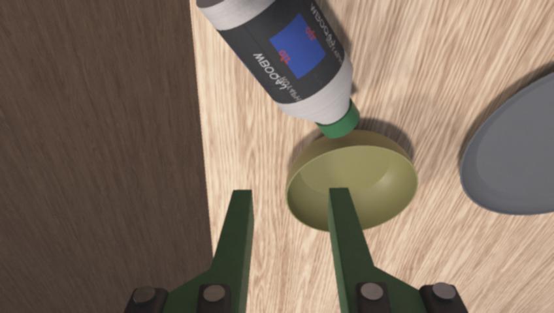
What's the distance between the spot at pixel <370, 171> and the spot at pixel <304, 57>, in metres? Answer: 0.172
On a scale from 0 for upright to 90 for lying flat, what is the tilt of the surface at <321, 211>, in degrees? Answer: 24
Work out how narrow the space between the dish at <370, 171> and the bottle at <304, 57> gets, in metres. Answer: 0.015
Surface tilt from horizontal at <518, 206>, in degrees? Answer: 32
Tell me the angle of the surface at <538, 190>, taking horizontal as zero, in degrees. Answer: 0
